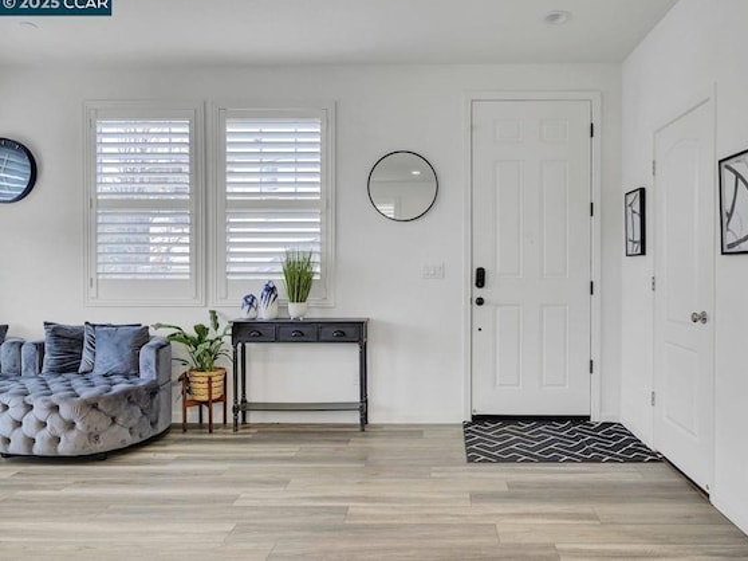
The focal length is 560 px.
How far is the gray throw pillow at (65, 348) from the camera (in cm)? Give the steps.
Endpoints: (59, 323), (59, 374)
Real size ≈ 36.1 cm
Size in pixels = 374 - 323 = 51 px
Depth = focal length · real size / size in pixels = 560 · 36.1 / 51 = 396.4 cm
